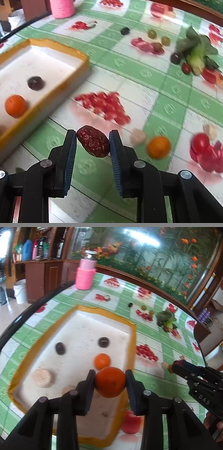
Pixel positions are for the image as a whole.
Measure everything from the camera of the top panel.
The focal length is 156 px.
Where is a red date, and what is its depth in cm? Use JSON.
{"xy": [93, 144], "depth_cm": 11.3}
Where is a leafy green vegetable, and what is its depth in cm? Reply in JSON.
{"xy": [197, 54], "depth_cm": 27.2}
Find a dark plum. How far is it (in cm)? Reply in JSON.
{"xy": [125, 31], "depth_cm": 37.3}
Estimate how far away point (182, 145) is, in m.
0.19
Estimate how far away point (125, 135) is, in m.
0.21
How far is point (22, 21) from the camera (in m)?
1.62
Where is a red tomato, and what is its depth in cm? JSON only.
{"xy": [200, 143], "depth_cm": 16.7}
